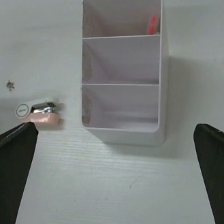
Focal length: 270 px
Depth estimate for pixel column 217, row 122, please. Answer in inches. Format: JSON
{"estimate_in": 13.7}
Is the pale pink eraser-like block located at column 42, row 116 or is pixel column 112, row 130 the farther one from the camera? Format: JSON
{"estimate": "pale pink eraser-like block located at column 42, row 116"}
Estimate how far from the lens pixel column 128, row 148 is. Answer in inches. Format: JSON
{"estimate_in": 14.6}
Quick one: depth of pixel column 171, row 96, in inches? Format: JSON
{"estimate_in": 14.9}
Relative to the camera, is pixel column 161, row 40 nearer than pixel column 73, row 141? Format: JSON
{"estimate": true}
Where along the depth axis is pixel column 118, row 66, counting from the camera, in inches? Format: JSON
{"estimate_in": 14.3}
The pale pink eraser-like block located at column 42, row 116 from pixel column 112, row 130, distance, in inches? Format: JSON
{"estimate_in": 5.3}
